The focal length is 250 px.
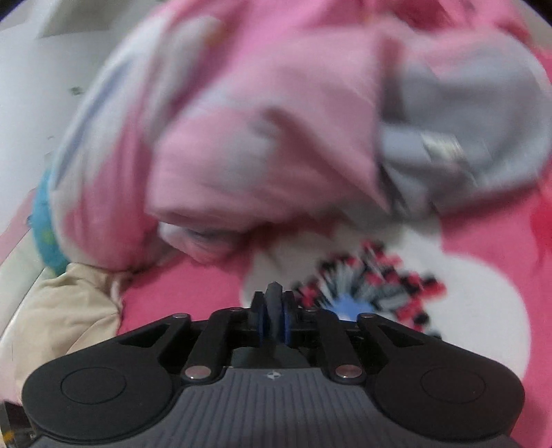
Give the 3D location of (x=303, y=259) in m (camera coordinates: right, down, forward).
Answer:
(0.026, 0.020, 0.225)

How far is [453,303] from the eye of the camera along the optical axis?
0.118 m

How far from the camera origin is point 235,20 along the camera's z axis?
0.857 feet

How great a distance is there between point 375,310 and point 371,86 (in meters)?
0.140

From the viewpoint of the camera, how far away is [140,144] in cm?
28.3

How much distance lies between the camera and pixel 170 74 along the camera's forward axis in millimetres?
256

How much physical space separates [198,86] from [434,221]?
0.305 m

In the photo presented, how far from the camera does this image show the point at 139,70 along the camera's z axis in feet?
0.819

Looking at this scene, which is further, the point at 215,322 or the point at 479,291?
the point at 479,291

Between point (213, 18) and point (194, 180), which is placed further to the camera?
point (213, 18)

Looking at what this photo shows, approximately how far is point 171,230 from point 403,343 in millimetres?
291

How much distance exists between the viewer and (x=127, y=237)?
0.380 metres

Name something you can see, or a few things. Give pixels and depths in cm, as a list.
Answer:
- cream cloth (69, 310): 38.2 cm

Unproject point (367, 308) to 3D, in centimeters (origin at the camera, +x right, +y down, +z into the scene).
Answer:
(6.0, 4.6, 15.3)

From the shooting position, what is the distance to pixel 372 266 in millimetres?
173

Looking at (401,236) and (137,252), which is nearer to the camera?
(401,236)

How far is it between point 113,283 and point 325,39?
0.532 meters

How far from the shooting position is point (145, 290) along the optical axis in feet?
1.411
